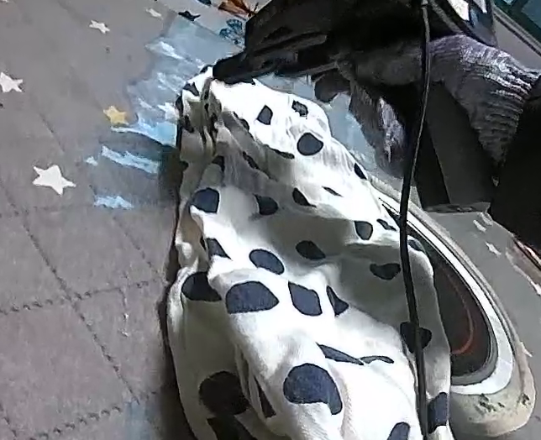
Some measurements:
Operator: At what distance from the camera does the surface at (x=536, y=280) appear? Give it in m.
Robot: 0.661 m.
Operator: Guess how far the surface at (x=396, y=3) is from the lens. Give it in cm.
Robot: 31.7 cm.
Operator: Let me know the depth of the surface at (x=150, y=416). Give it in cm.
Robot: 22.6 cm.
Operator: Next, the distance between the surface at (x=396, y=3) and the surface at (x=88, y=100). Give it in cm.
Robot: 20.7 cm.
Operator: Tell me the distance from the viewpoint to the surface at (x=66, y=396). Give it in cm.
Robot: 21.1 cm.
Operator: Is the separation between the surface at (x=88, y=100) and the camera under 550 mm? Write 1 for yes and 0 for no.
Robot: 1
